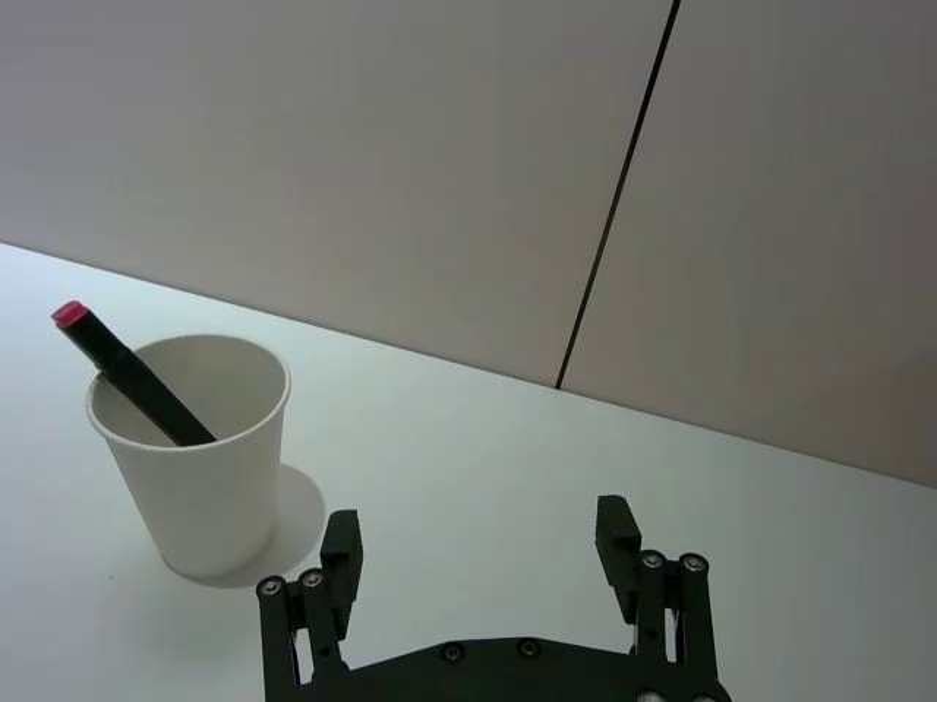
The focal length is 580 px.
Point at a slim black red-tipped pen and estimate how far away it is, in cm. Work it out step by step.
Pixel: (136, 383)
Endpoints: (120, 391), (146, 365)
Size in the image = √((146 − 120)² + (391 − 365)²) = 37 px
True size ≈ 1.7 cm
Depth = focal length × true size ÷ size in the image = 580 × 1.7 ÷ 37 = 26.6 cm
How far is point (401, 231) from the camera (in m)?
0.458
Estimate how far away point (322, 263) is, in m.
0.493
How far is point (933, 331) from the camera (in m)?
0.394
